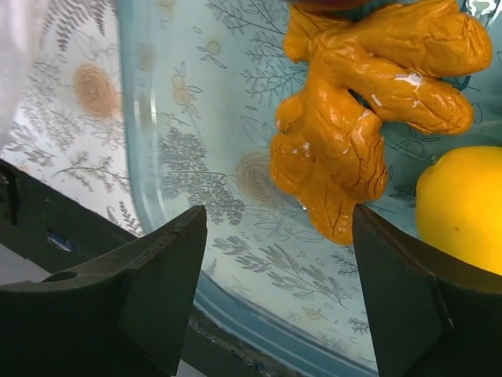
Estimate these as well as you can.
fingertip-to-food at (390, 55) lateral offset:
48 millimetres right.
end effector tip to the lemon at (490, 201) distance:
82 millimetres.
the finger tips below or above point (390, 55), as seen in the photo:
Below.
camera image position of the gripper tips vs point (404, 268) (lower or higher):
Higher.
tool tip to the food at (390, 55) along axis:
52 millimetres.
